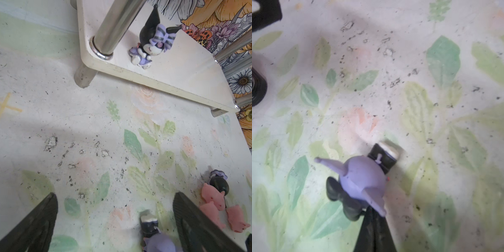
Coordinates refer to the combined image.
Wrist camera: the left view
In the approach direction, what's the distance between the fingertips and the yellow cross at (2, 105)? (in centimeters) About 7.8 cm along the axis.
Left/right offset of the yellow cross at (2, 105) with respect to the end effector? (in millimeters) That's 117 mm to the left.
